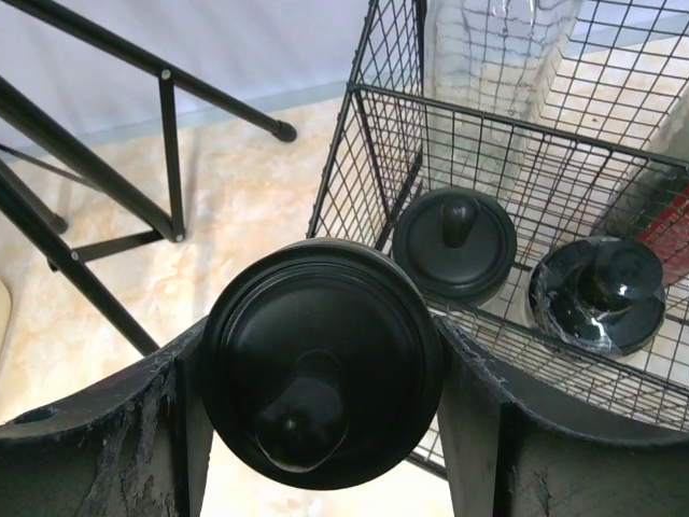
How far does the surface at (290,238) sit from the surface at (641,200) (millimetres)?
Estimated: 272 mm.
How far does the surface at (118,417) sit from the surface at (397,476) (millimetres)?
Estimated: 302 mm.
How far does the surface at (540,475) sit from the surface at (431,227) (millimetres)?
Estimated: 174 mm.
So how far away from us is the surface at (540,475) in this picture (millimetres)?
Roughly 69 mm.
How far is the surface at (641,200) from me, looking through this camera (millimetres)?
234 mm.
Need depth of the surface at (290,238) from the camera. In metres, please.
0.420 m from the camera.
